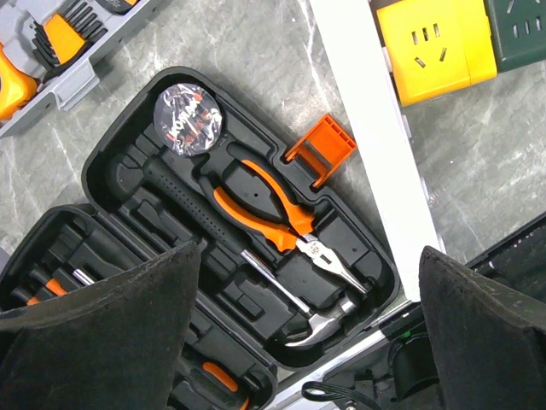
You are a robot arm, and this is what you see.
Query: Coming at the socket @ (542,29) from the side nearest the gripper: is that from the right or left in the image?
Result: Left
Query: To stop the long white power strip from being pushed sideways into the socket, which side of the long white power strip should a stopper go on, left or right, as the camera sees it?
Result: Right
